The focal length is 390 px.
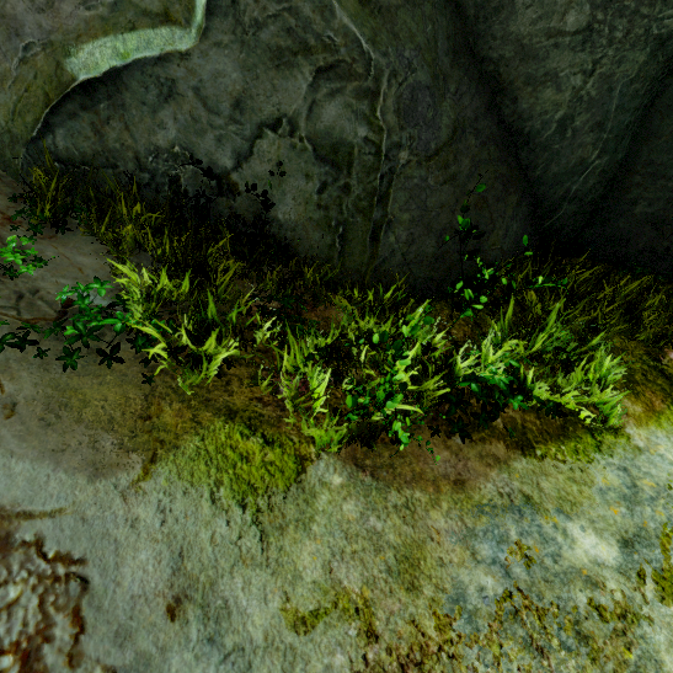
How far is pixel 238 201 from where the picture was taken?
156 inches

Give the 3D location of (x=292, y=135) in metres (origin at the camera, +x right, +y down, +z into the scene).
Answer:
(-0.42, -1.86, 3.65)

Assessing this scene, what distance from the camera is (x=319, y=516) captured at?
239 centimetres

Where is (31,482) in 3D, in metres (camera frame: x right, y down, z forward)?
(-1.68, 0.80, 2.12)

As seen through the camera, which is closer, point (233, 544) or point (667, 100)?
point (233, 544)

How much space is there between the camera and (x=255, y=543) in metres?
2.22

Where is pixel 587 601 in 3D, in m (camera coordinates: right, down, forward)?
(1.46, 1.54, 2.33)

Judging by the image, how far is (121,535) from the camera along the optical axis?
209 centimetres

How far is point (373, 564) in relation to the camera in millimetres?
2285

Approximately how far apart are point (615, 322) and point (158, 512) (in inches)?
164

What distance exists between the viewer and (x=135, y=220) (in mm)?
3550

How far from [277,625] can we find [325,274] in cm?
283

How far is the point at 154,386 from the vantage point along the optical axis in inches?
104

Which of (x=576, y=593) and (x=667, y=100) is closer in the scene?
(x=576, y=593)

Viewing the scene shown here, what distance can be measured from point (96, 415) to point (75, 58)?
315 centimetres

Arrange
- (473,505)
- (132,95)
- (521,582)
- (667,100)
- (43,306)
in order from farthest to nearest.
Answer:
1. (667,100)
2. (132,95)
3. (43,306)
4. (473,505)
5. (521,582)

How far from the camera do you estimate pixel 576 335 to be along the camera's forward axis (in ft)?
12.9

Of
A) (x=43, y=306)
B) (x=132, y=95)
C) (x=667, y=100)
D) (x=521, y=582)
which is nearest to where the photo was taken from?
(x=521, y=582)

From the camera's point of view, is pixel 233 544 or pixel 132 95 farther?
pixel 132 95

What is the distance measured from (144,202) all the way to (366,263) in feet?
7.15

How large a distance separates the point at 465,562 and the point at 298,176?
11.2 ft

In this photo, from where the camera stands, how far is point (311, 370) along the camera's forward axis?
2.93 m

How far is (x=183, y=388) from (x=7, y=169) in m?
3.00
